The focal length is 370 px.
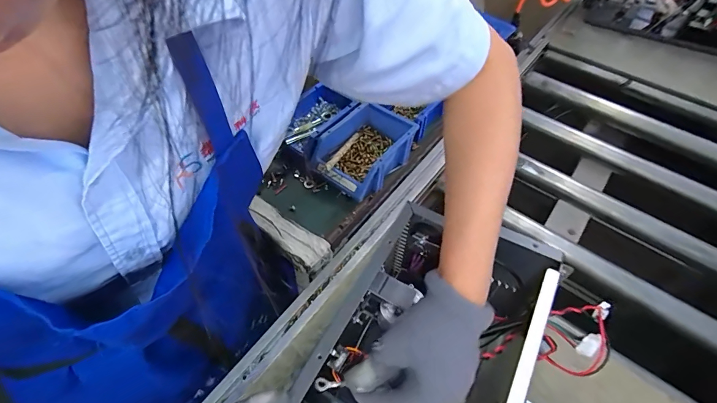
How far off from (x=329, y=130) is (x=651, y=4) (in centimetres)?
103.9

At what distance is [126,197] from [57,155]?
1.70 inches

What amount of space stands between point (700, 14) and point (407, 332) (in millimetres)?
1271

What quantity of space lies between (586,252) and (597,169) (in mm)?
297

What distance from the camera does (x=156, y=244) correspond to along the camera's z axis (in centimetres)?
25.7

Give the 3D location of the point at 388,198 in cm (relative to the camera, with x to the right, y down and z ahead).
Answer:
(5.7, -0.6, 73.0)

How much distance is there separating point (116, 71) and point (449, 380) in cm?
31.0

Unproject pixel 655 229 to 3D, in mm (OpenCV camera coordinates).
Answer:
(552, 53, 723)

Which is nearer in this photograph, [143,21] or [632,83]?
[143,21]

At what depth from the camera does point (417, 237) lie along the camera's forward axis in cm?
48.5

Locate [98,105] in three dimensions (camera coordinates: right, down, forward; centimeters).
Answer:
(-12.8, -4.7, 17.6)

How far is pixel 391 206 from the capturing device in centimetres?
72.2

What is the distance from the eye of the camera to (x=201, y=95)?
0.747 feet

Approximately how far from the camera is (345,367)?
407 millimetres

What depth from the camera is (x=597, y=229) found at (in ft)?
3.452

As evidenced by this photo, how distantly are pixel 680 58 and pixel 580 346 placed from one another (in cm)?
109.0

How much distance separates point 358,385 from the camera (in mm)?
318

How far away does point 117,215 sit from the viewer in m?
0.214

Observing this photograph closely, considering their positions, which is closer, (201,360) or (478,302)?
(478,302)

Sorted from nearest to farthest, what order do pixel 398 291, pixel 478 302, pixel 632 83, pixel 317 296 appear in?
pixel 478 302 → pixel 398 291 → pixel 317 296 → pixel 632 83

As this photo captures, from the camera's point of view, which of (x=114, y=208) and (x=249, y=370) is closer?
(x=114, y=208)

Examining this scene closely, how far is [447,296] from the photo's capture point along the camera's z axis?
29.5 centimetres

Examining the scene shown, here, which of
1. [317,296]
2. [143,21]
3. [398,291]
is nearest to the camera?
[143,21]
